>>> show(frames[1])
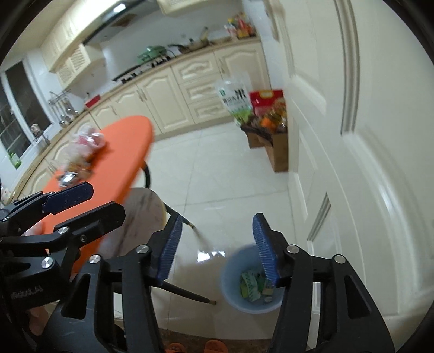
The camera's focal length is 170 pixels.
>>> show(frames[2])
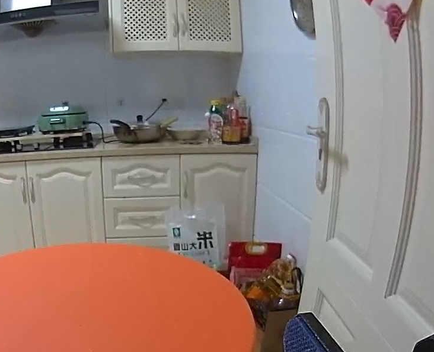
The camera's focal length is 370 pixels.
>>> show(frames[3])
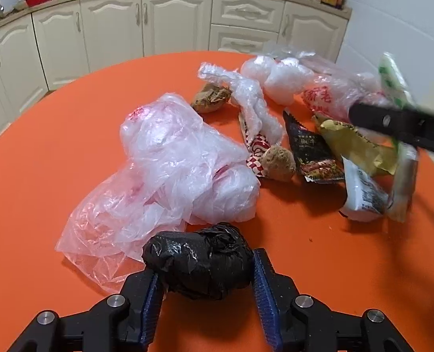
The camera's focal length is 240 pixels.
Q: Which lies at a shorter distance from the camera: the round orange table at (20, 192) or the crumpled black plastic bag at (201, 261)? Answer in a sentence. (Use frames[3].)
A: The nearer to the camera, of the round orange table at (20, 192) and the crumpled black plastic bag at (201, 261), is the crumpled black plastic bag.
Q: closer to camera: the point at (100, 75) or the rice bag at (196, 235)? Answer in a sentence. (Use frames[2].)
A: Checking the point at (100, 75) against the rice bag at (196, 235), the one with less depth is the rice bag at (196, 235).
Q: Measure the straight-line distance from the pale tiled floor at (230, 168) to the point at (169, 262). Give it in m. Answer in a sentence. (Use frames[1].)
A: The real-world distance between the pale tiled floor at (230, 168) and the point at (169, 262) is approximately 1.022 m.
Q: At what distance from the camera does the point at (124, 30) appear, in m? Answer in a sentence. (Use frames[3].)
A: The camera sees the point at (124, 30) at a depth of 1.159 m.
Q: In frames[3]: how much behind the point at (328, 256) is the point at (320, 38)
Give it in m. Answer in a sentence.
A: The point at (320, 38) is farther from the camera than the point at (328, 256) by 1.000 m.
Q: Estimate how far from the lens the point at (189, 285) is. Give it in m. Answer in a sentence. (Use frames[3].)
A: The camera sees the point at (189, 285) at a depth of 0.097 m.
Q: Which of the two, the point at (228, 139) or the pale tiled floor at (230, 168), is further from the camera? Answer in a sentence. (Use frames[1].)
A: Of the point at (228, 139) and the pale tiled floor at (230, 168), the more remote from the camera is the point at (228, 139).
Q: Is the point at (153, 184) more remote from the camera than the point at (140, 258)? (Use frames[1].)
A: yes
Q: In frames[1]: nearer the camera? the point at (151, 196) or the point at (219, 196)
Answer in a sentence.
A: Checking the point at (151, 196) against the point at (219, 196), the one with less depth is the point at (151, 196).
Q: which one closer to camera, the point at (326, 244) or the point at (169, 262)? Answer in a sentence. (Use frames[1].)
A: From the camera's viewpoint, the closer of the point at (326, 244) and the point at (169, 262) is the point at (169, 262).
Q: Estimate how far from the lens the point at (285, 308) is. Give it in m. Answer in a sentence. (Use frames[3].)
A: The z-distance from the camera to the point at (285, 308) is 0.074 m.
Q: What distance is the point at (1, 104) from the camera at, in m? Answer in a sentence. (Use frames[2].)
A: The point at (1, 104) has a depth from the camera of 2.034 m.
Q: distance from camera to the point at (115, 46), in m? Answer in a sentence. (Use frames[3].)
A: In camera coordinates, the point at (115, 46) has a depth of 1.226 m.
